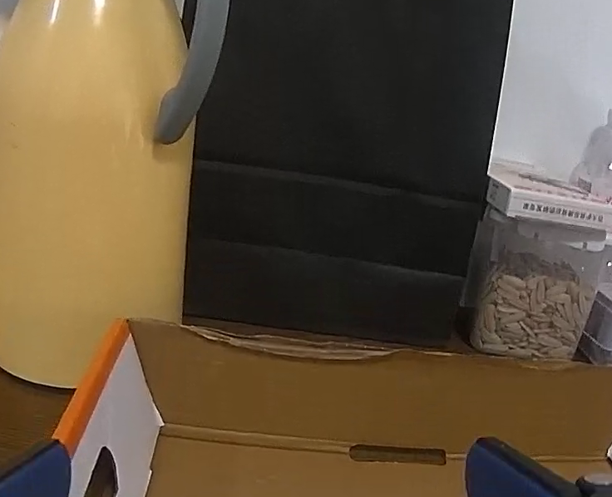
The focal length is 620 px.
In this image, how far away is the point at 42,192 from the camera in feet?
1.09

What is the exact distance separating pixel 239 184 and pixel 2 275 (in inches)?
7.86

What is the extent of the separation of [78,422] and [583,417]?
0.29 metres

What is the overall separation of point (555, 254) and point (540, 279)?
0.083 ft

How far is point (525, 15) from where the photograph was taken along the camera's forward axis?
0.55 metres

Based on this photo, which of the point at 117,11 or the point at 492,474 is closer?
the point at 492,474

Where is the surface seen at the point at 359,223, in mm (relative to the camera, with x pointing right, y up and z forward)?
(42, 19, 489)

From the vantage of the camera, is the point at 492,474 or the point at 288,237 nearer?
the point at 492,474

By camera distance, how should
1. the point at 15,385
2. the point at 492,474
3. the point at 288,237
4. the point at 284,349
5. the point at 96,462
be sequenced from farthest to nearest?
the point at 288,237 > the point at 15,385 > the point at 284,349 > the point at 96,462 > the point at 492,474

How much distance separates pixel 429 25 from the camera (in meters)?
0.45

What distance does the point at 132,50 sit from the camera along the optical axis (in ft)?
1.07

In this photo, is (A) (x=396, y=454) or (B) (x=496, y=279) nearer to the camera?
(A) (x=396, y=454)

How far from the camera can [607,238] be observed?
1.517ft

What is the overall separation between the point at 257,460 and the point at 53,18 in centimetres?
27.4

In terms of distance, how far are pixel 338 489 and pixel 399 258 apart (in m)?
0.23

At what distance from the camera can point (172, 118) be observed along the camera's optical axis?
0.33 metres

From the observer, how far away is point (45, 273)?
1.124 feet

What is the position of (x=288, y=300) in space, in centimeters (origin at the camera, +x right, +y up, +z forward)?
(-1.4, -4.2, 50.4)

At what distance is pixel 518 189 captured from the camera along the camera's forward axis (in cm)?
43.5

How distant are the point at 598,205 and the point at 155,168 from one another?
326 mm

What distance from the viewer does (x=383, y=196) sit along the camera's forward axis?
0.48 m

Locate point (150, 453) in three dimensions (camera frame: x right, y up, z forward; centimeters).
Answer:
(-8.0, -10.6, 30.4)

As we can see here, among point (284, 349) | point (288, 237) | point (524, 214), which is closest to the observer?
point (284, 349)
